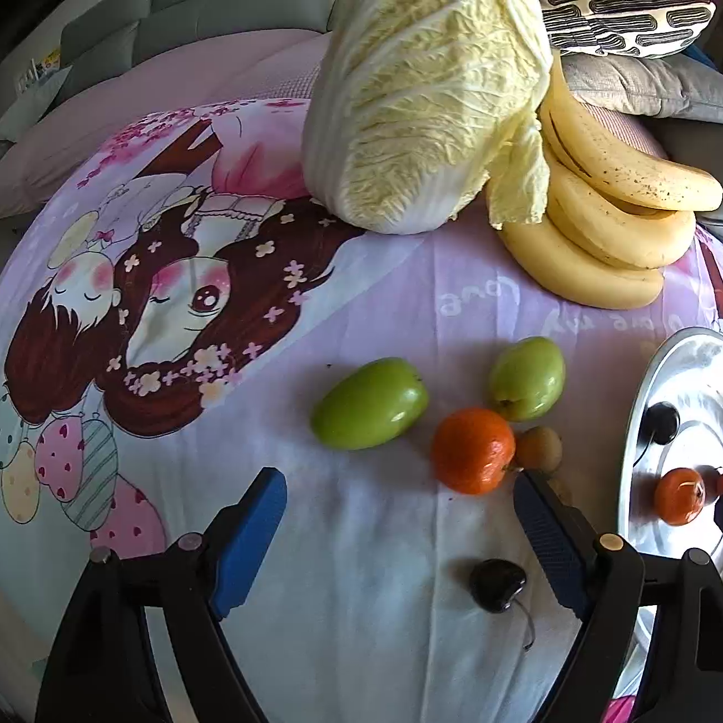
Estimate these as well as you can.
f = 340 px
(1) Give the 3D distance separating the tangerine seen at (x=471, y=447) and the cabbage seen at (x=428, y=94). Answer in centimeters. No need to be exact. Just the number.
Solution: 14
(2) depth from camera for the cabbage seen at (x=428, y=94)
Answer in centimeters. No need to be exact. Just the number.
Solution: 9
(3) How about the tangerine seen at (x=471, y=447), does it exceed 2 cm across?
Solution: Yes.
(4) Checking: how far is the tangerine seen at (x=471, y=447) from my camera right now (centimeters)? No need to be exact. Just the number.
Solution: 14
